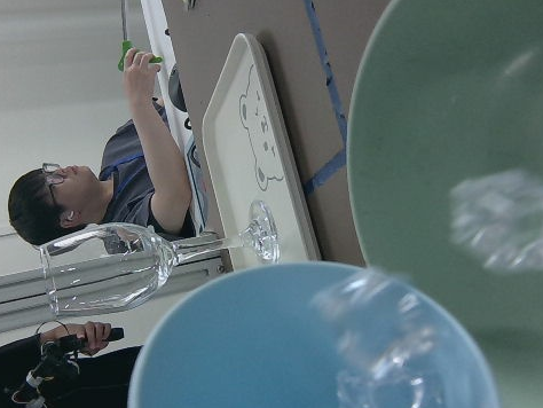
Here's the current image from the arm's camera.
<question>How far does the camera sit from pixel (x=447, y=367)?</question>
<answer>About 0.156 metres.</answer>
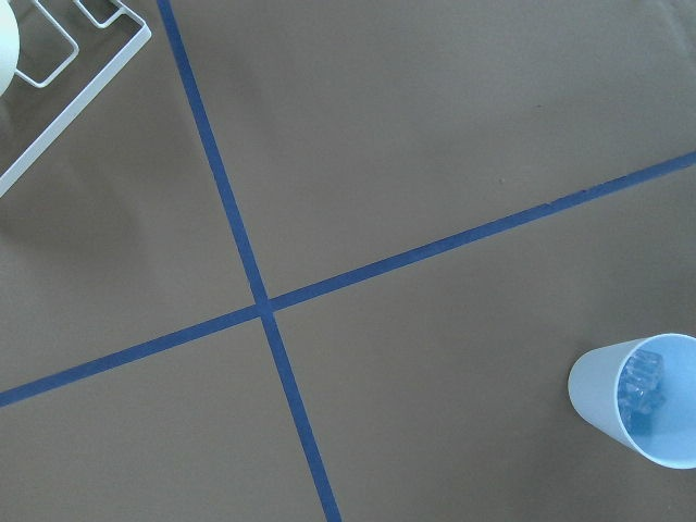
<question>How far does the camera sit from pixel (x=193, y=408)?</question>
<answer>About 0.367 metres.</answer>
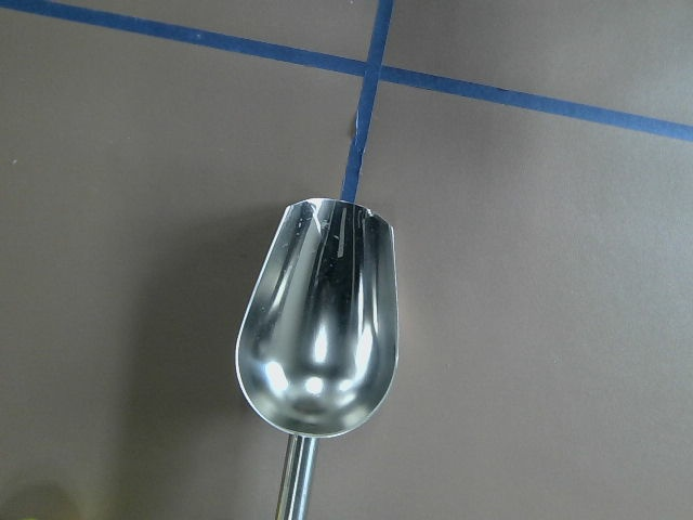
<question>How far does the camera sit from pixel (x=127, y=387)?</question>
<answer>About 0.344 metres.</answer>
